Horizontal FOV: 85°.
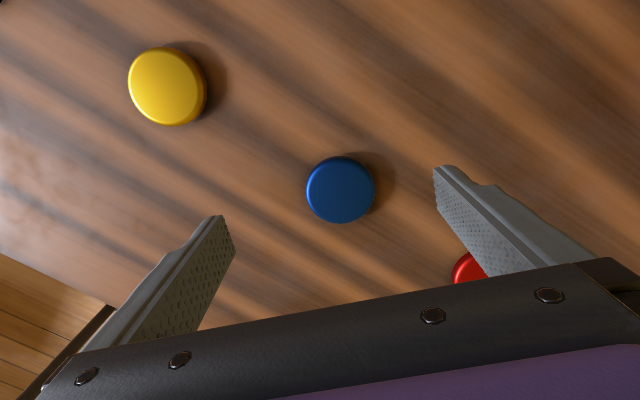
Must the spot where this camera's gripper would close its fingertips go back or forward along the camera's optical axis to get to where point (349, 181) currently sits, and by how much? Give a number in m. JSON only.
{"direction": "forward", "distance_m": 0.069}

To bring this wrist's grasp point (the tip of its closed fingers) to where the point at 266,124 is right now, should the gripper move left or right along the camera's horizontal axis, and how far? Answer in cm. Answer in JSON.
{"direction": "left", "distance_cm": 4.3}

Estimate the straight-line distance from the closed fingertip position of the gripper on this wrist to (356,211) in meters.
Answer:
0.080

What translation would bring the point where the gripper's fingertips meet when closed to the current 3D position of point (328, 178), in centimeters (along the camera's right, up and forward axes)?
(0.1, 2.2, 6.9)

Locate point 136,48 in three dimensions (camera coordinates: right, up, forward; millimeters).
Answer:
(-123, 102, 236)

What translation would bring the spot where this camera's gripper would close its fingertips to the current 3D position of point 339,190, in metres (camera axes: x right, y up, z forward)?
(0.009, 0.013, 0.072)

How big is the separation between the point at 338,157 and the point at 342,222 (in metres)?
0.050

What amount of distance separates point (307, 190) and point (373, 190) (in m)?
0.048

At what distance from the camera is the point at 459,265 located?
0.919ft

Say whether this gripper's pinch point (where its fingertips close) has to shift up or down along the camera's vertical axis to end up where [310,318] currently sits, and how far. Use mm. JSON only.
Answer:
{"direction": "down", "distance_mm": 18}

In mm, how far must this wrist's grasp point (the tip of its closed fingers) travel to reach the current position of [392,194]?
96

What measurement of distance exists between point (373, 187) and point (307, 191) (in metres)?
0.048

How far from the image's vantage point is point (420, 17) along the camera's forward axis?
22.5 centimetres

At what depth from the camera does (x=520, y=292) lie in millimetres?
65

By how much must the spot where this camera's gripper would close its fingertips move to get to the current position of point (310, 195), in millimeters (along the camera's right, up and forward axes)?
(-12, 10, 73)

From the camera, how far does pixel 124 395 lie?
65 mm

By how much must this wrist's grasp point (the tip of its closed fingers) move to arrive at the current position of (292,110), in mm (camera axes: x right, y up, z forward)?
(-24, 69, 62)

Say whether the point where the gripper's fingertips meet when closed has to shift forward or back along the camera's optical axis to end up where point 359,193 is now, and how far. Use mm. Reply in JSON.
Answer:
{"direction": "forward", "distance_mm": 72}

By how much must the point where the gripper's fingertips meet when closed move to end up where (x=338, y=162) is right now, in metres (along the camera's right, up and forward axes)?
(0.008, 0.033, 0.064)

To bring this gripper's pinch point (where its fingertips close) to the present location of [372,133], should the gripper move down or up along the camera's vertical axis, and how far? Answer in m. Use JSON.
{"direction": "up", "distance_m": 0.054}
